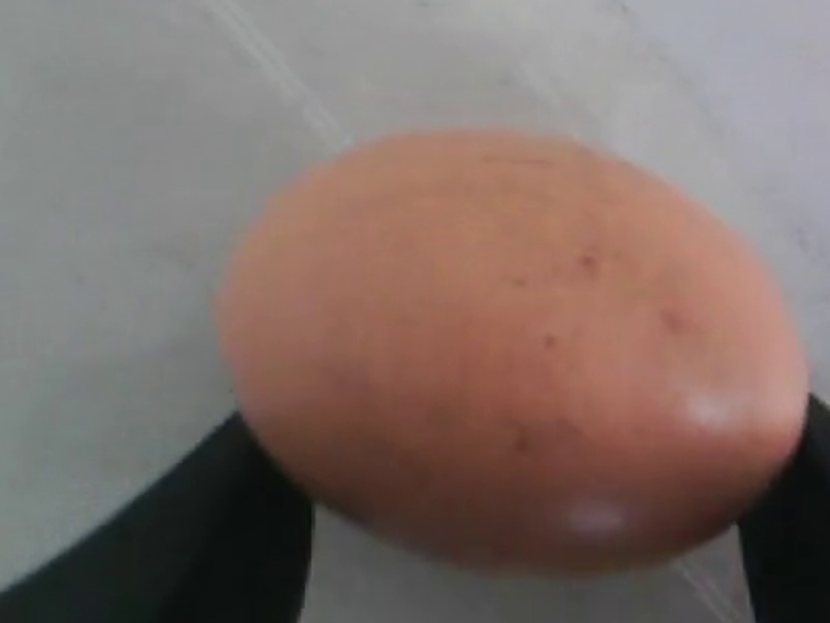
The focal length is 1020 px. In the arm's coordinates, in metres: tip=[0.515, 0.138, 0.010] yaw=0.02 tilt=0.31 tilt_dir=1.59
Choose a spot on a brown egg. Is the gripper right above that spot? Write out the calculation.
Brown egg: at (501, 349)
Where the gripper would land: (523, 456)
Gap right in the picture ≈ -0.003 m
Gap up in the picture ≈ 0.020 m
Picture right, in the arm's axes = (cos(yaw), sin(yaw)) = (cos(0.02), sin(0.02)) = (1.000, 0.020)
Picture up, in the arm's axes = (-sin(yaw), cos(yaw)) = (-0.020, 1.000)
Move = gap right × picture right + gap up × picture up = -0.003 × (1.000, 0.020) + 0.020 × (-0.020, 1.000) = (-0.003, 0.020) m
Goal = tip + move = (0.515, 0.138) + (-0.003, 0.020) = (0.512, 0.158) m
Distance to move = √((-0.003)² + 0.020²) = 0.02022 m
Lined up (within 0.02 m)? 0.02022 ≥ 0.02, so no
